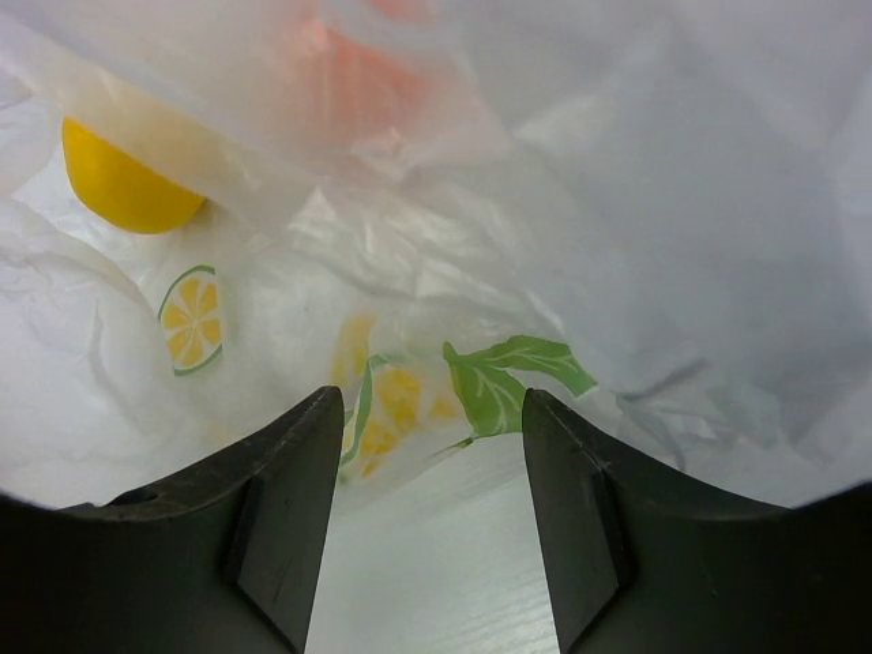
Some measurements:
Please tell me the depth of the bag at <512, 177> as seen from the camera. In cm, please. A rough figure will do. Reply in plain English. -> Relative to the camera, the bag at <512, 177> sits at a depth of 22 cm.
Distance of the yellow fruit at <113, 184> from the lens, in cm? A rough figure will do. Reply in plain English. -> The z-distance from the camera to the yellow fruit at <113, 184> is 26 cm.
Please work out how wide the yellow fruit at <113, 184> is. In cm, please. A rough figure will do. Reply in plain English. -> The span of the yellow fruit at <113, 184> from edge to edge is 3 cm.
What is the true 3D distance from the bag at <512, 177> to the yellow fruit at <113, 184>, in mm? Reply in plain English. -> Between the bag at <512, 177> and the yellow fruit at <113, 184>, the distance is 190 mm.
